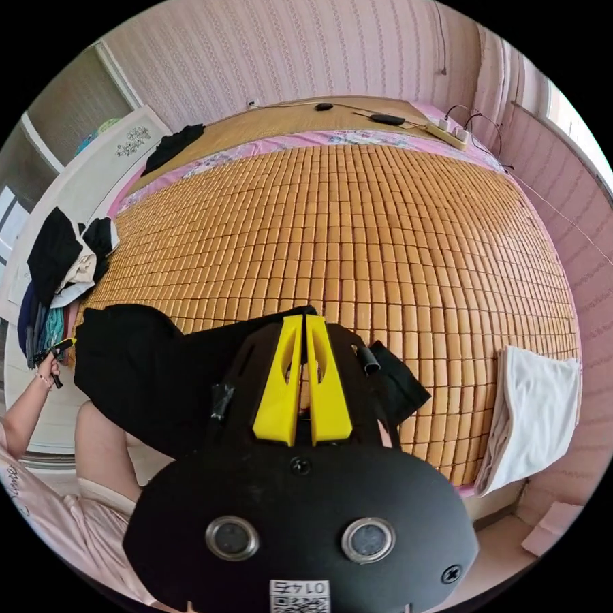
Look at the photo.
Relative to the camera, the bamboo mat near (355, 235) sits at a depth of 35.2 cm.
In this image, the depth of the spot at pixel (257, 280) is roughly 35.1 cm.
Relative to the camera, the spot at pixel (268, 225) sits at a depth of 40.0 cm.
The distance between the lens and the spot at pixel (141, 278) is 43.5 cm.
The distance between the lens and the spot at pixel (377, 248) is 33.2 cm.
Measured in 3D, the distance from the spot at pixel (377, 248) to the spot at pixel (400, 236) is 6.1 cm.
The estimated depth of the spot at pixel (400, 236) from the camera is 33.5 cm.
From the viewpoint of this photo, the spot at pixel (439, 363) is 24.1 cm away.
